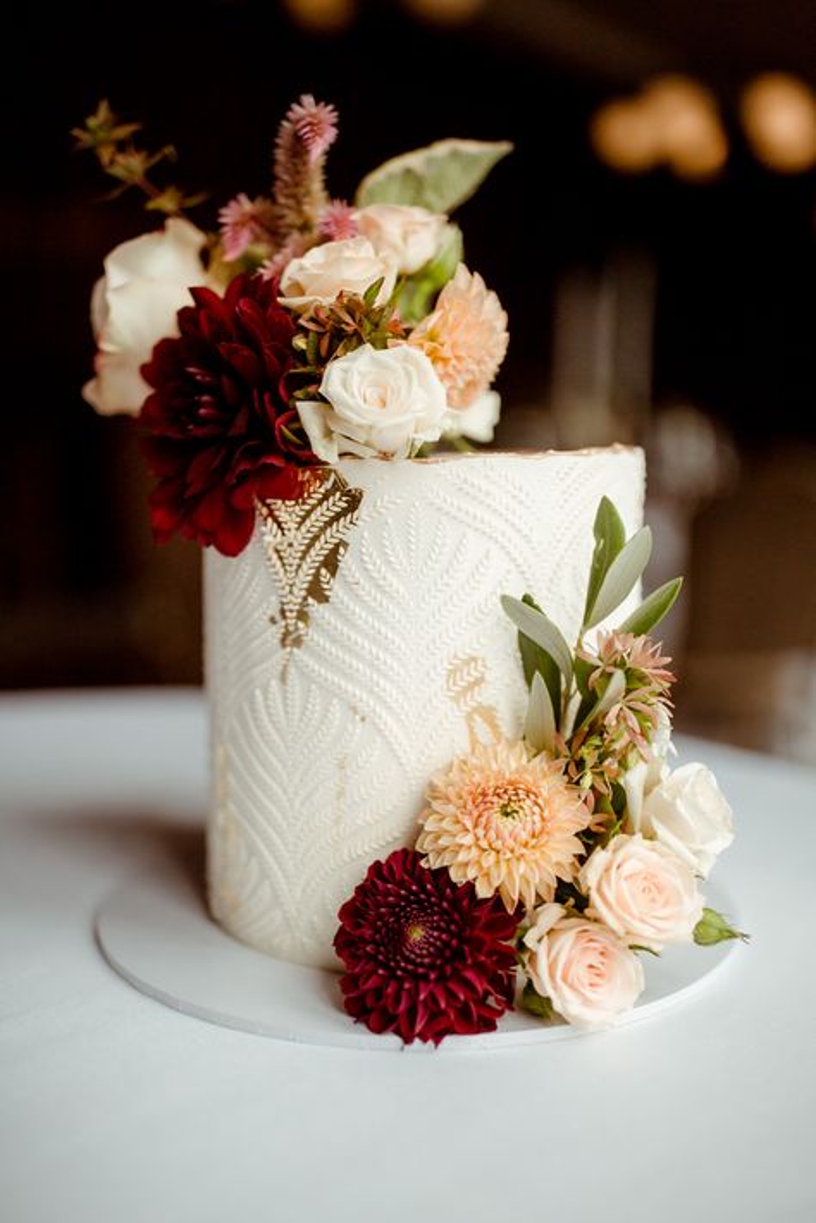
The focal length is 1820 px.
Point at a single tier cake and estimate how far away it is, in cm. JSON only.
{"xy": [376, 664], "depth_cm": 61.8}
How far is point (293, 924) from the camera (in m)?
0.644
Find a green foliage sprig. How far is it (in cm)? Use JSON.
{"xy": [131, 160], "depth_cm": 67.5}
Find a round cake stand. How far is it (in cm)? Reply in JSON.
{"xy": [309, 996], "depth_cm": 61.4}
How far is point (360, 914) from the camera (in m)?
0.598
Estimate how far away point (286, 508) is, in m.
0.624
